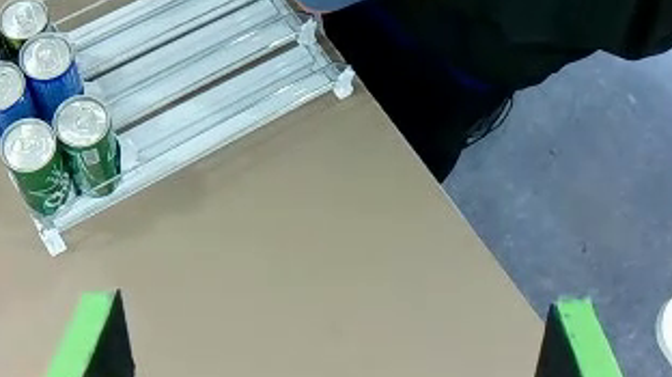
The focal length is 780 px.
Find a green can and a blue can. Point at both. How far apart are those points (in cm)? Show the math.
Green can: pixel (91, 149), depth: about 67.7 cm
Blue can: pixel (5, 102), depth: about 67.0 cm
Offset across the image: about 9.2 cm
Depth offset = 67.7 - 67.0 = 0.7 cm
Straight-line distance = sqrt(offset across the image^2 + depth offset^2) = sqrt(9.2^2 + 0.7^2) = 9.2 cm
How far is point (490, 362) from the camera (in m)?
0.758
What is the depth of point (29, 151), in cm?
65.2
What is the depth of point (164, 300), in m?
0.746
